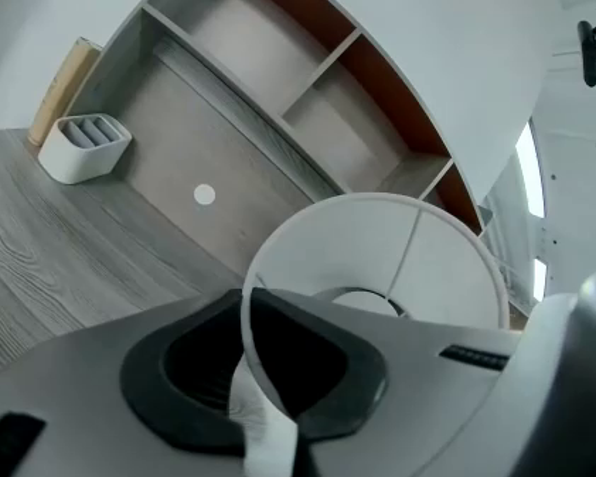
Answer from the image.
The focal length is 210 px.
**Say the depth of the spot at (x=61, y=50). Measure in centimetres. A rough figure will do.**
~18 centimetres

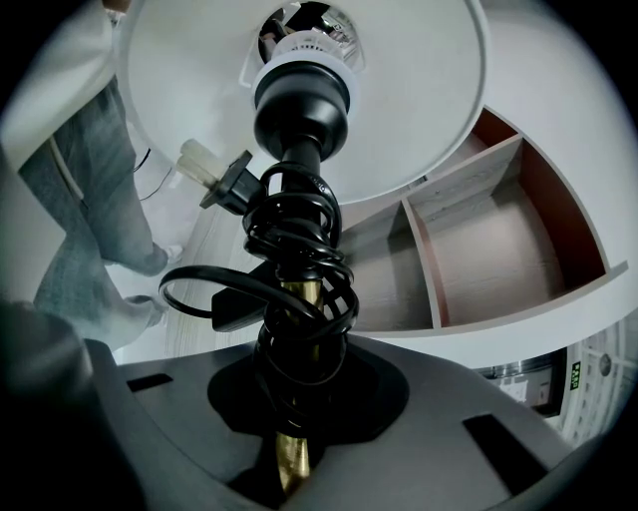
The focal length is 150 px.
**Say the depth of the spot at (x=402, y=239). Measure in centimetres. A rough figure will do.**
~38 centimetres

